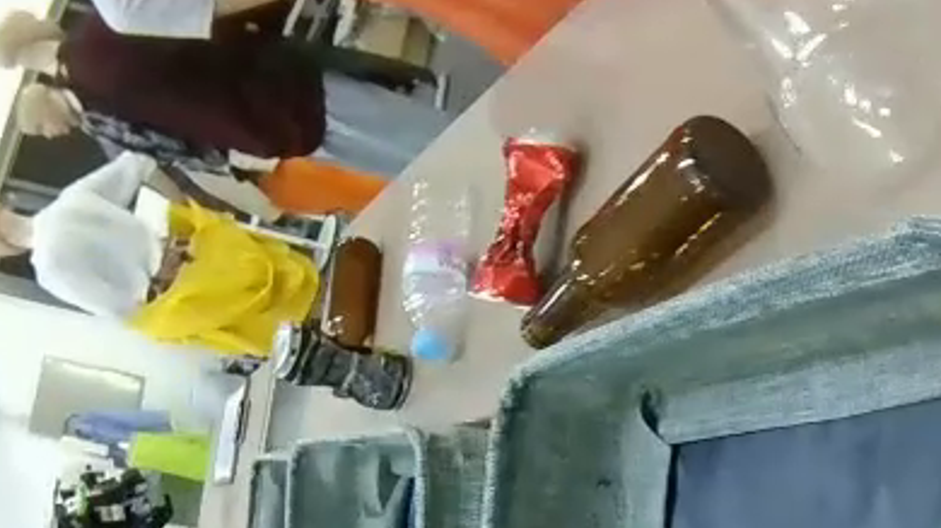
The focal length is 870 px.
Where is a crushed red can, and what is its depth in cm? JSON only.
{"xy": [539, 165], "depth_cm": 58.6}
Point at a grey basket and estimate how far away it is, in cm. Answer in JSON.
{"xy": [930, 309], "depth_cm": 27.3}
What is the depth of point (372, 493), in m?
0.766
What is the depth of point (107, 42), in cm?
188.9
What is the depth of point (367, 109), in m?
2.171
